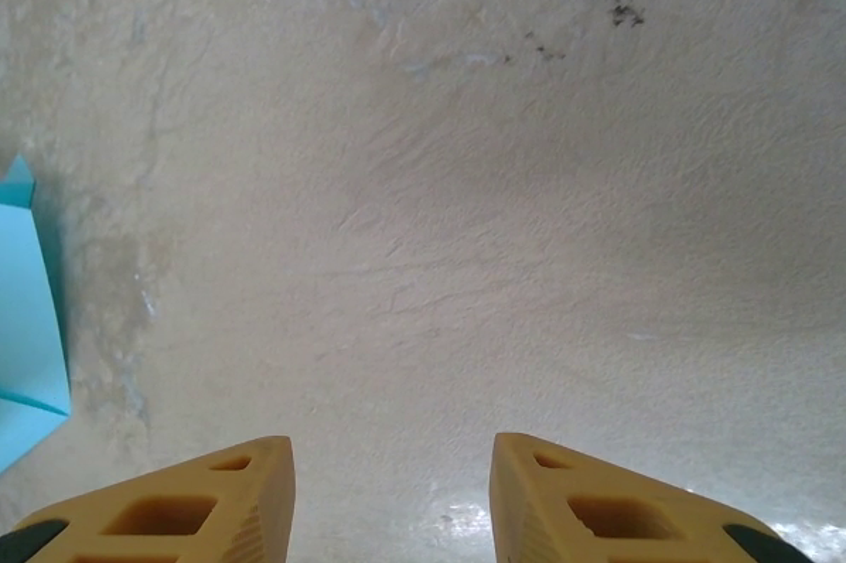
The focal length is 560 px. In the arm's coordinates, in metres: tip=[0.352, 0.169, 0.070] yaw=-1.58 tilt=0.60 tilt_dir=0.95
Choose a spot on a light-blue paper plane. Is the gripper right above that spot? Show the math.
Light-blue paper plane: at (4, 384)
Going straight down, the gripper lands at: (505, 363)
Gap right in the image ≈ -0.246 m
Gap up in the image ≈ -0.049 m
Image right, in the arm's axes = (cos(yaw), sin(yaw)) = (cos(-1.58), sin(-1.58)) = (-0.009, -1.000)
Image up, in the arm's axes = (-sin(yaw), cos(yaw)) = (1.000, -0.009)
Move = gap right · image right + gap up · image up = -0.246 · (-0.009, -1.000) + (-0.049) · (1.000, -0.009) = (-0.047, 0.246) m
New position = tip + move = (0.352, 0.169) + (-0.047, 0.246) = (0.305, 0.415) m
Length of the move = √((-0.047)² + 0.246²) = 0.250 m
Lined up (within 0.02 m)? 0.250 ≥ 0.02, so no
